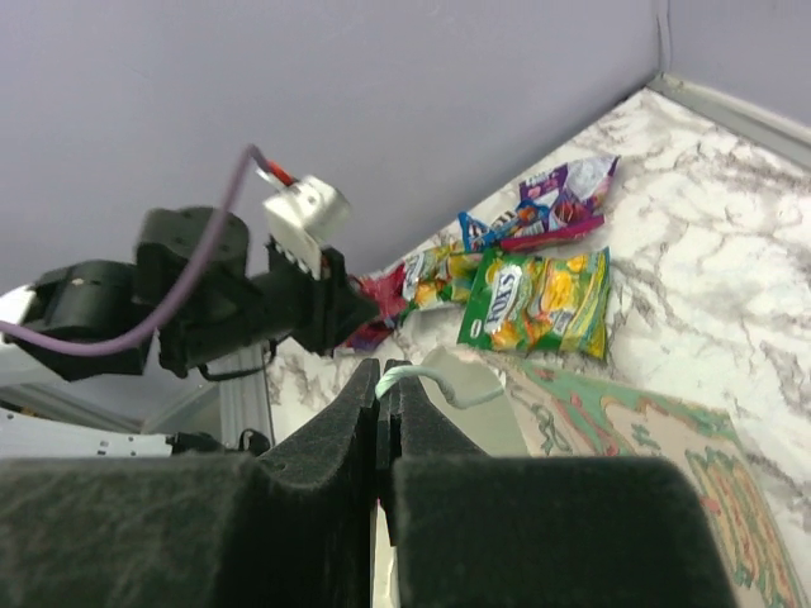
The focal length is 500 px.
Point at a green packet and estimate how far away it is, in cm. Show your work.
Position in the image: (530, 303)
Edge pixels: (469, 298), (606, 304)
Span in the image = √((606 − 469)² + (304 − 298)²) = 137 px
Real span ≈ 15.8 cm
Depth = focal length × real span ÷ span in the image = 500 × 15.8 ÷ 137 = 57.7 cm
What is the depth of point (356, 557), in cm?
6.2
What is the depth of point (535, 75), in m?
0.675
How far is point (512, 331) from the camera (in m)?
0.547
